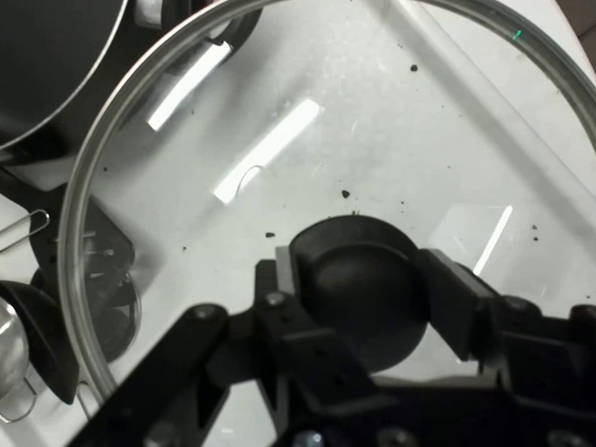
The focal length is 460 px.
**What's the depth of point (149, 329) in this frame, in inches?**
14.5 inches

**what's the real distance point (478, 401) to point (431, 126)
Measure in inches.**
10.5 inches

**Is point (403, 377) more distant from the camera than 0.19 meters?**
yes

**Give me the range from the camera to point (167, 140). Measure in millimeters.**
354 millimeters

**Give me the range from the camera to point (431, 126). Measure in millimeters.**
331 millimeters

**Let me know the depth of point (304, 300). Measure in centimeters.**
15.7 centimeters

